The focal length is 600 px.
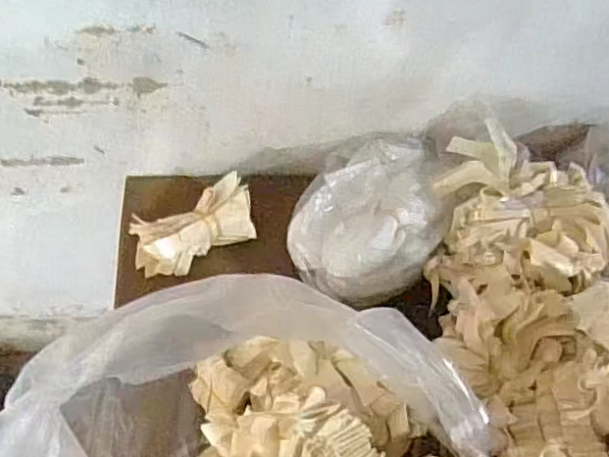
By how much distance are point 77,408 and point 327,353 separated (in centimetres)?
28.9

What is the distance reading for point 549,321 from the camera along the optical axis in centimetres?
70.6

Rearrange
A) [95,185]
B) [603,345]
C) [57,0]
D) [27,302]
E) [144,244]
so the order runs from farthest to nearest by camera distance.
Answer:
[27,302]
[95,185]
[144,244]
[57,0]
[603,345]

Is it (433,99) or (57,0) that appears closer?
(57,0)

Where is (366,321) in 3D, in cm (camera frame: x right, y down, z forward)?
(5.8, 8.7, 55.9)

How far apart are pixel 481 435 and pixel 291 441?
0.184 m

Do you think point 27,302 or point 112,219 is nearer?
point 112,219

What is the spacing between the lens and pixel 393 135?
850 mm

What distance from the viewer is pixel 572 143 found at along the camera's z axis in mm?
876

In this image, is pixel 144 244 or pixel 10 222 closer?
pixel 144 244

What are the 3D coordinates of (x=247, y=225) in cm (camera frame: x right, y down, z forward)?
(-7.8, -0.5, 82.0)

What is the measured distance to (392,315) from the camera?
58.3cm

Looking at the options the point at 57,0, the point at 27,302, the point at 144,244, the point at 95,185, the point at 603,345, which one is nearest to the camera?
the point at 603,345

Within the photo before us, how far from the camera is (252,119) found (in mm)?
811

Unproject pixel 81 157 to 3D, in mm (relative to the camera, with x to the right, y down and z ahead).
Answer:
(-317, -101, 852)

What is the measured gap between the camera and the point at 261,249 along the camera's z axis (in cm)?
84.9

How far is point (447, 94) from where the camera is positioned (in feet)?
2.632

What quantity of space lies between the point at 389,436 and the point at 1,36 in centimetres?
62.6

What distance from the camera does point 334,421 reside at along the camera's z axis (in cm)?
62.7

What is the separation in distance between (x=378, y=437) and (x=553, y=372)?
8.29 inches

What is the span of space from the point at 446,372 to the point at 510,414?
6.38 inches

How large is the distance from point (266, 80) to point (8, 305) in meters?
0.809

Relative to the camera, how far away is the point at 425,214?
77.7cm
